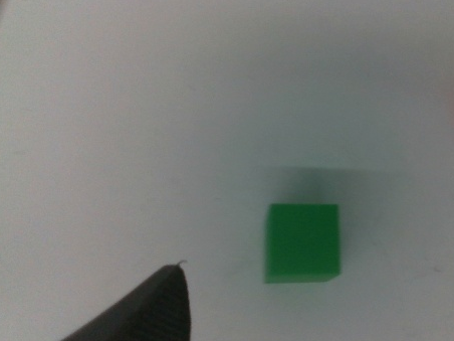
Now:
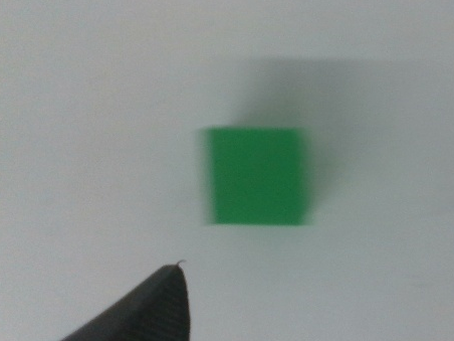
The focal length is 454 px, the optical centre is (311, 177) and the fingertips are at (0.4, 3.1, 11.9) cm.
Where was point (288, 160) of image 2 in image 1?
[327, 225]
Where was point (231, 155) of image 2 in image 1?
[285, 223]
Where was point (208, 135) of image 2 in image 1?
[269, 209]
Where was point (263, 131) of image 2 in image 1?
[309, 206]
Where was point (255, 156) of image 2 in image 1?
[303, 223]
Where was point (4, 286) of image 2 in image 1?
out of view
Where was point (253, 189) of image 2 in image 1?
[301, 247]
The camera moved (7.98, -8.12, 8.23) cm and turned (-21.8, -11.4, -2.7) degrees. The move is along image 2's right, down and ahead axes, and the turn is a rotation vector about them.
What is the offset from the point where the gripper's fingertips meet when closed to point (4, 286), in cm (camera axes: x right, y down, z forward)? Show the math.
Same point in image 1: out of view, so can't triangulate
Depth by eye: about 28.3 cm
Right of the camera = (x - centre x) * depth / focal length = (4 - 311) * 28.3 / 454 = -19.1 cm
Down from the camera = (y - centre y) * depth / focal length = (286 - 177) * 28.3 / 454 = 6.8 cm
Offset = (right, down, depth) - fingertips = (-19.1, 6.8, 28.3) - (0.4, 3.1, 11.9) = (-19.5, 3.7, 16.4) cm
Between the fingers? no
